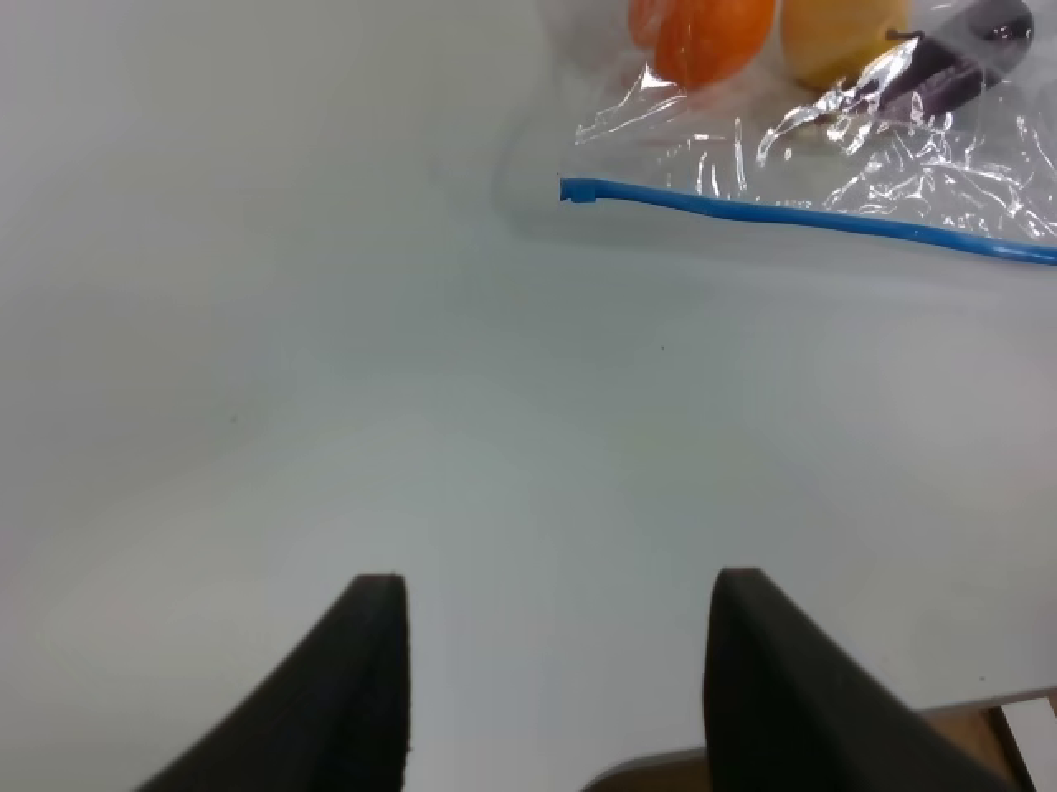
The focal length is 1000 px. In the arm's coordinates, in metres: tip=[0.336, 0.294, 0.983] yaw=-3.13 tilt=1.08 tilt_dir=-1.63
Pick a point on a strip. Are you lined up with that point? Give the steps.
Strip: pixel (793, 216)
Where the gripper would land, going straight down: below the image
Error right in the image ≈ 0.160 m
Error up in the image ≈ 0.338 m
Image right, in the arm's axes = (cos(yaw), sin(yaw)) = (cos(-3.13), sin(-3.13)) = (-1.000, -0.012)
Image up, in the arm's axes = (-sin(yaw), cos(yaw)) = (0.012, -1.000)
Move = error right × image right + error up × image up = 0.160 × (-1.000, -0.012) + 0.338 × (0.012, -1.000) = (-0.156, -0.340) m
New position = tip + move = (0.336, 0.294) + (-0.156, -0.340) = (0.180, -0.046) m
Length of the move = √((-0.156)² + (-0.340)²) = 0.374 m
Lined up (within 0.02 m)? 0.374 ≥ 0.02, so no
